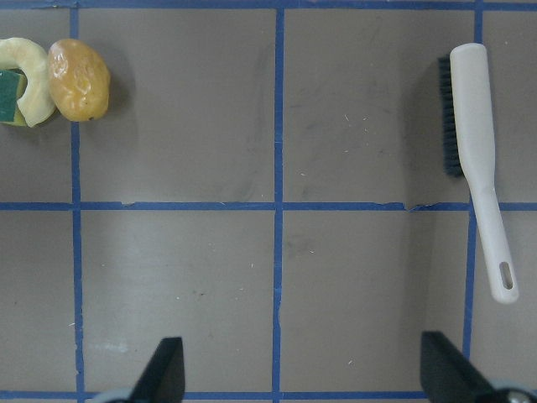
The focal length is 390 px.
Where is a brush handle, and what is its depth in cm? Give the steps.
Pixel: (471, 86)
Opposite edges: (464, 45), (498, 300)
Size in the image = √((498 - 464)² + (300 - 45)²) = 257 px
Physical size ≈ 26.6 cm
Depth = focal length · physical size / size in the image = 390 · 26.6 / 257 = 40.4 cm
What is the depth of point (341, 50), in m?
0.458
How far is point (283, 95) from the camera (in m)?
0.462
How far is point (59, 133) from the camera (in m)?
0.467
